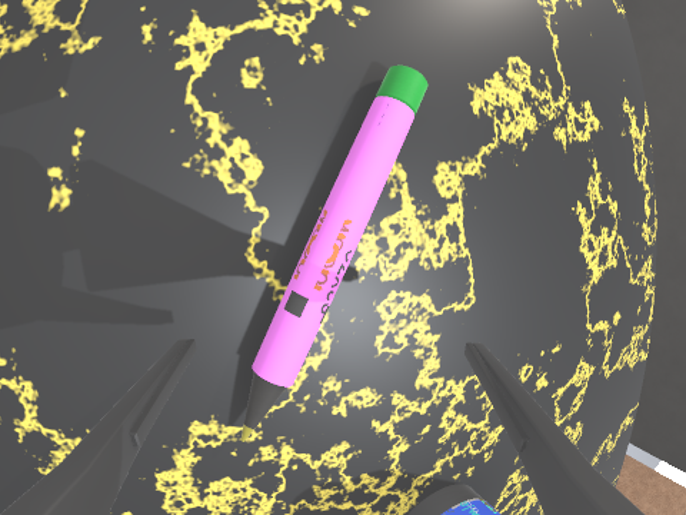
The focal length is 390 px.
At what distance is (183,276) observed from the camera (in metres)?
0.117

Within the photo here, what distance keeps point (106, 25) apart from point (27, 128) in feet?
0.133

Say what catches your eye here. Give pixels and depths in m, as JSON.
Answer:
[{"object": "marker", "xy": [333, 241], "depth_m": 0.120}]

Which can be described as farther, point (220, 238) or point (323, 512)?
point (323, 512)

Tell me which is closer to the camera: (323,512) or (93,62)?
(93,62)

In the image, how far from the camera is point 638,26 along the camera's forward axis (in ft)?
1.168

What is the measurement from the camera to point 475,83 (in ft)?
0.490

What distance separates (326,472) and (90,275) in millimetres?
123

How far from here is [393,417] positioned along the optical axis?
161mm

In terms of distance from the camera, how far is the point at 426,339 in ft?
0.525

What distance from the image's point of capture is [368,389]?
15.3 centimetres

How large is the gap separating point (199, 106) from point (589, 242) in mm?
214

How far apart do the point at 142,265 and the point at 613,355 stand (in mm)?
307

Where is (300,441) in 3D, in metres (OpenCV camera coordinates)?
(-0.016, 0.074, 0.145)

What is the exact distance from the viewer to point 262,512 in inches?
5.66

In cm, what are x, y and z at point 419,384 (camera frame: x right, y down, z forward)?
(3.4, 5.5, 16.3)

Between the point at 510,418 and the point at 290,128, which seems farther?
the point at 290,128

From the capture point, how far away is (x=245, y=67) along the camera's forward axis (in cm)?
11.3
